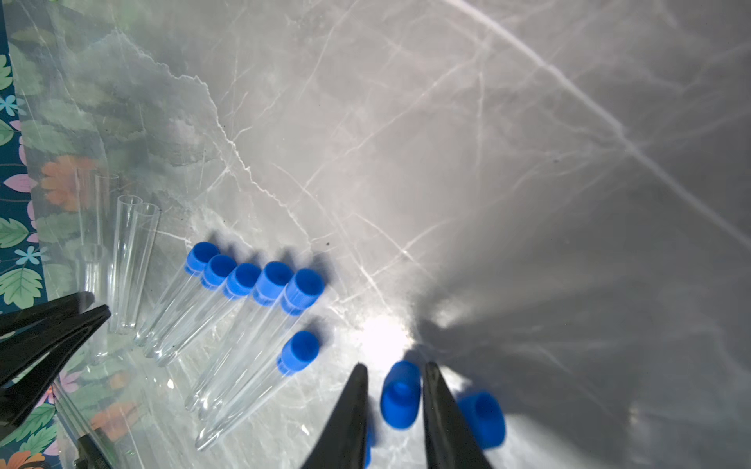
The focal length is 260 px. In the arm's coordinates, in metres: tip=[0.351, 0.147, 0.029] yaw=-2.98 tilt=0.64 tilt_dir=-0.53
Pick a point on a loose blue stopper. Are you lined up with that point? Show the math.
Loose blue stopper: pixel (401, 395)
Going straight down, the gripper lands at: (390, 376)
Error right in the picture: about 0.005 m
Error up in the picture: about -0.004 m
Picture right, in the arm's axes = (cos(yaw), sin(yaw)) = (cos(-2.98), sin(-2.98)) = (-0.987, -0.161)
Picture up, in the arm's axes = (-sin(yaw), cos(yaw)) = (0.161, -0.987)
Move = error right * picture right + error up * picture up = 0.005 * (-0.987, -0.161) + (-0.004) * (0.161, -0.987) = (-0.006, 0.003) m
Target = tip + move = (0.351, 0.147) + (-0.006, 0.003) = (0.345, 0.150) m
Distance to move = sqrt((-0.006)^2 + 0.003^2) = 0.007 m
Lined up (within 0.02 m)? 0.007 < 0.02, so yes
